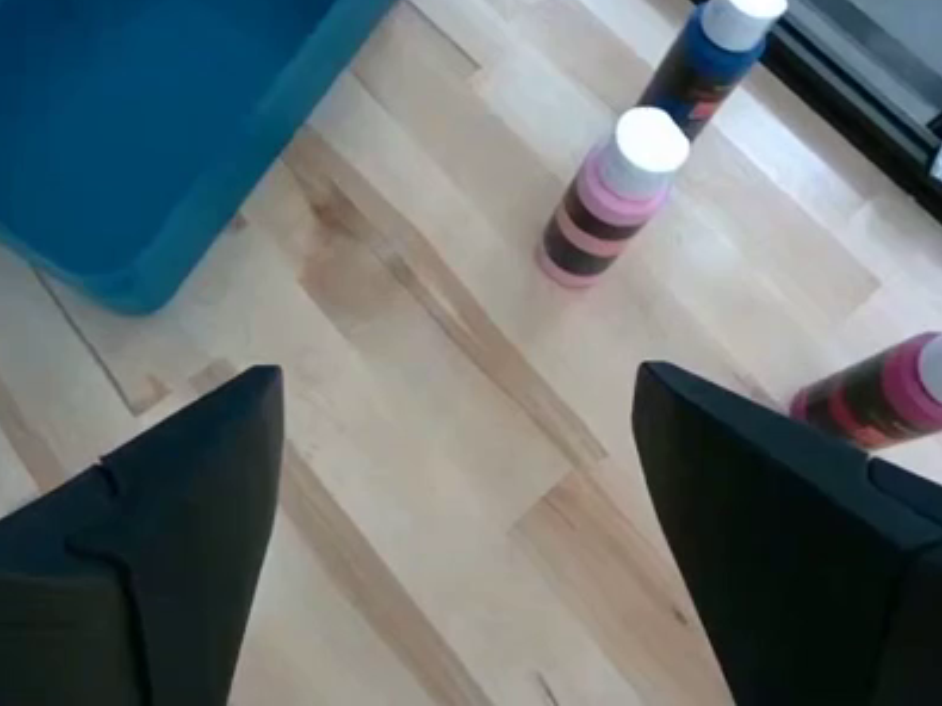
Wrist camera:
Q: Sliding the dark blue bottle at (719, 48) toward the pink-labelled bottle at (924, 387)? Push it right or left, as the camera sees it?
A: right
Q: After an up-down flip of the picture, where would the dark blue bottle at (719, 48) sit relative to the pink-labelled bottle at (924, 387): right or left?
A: left
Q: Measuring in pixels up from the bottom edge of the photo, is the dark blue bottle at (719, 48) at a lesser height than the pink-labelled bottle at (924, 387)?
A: no
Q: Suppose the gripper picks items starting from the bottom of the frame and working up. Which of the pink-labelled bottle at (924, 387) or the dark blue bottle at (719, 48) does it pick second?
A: the dark blue bottle
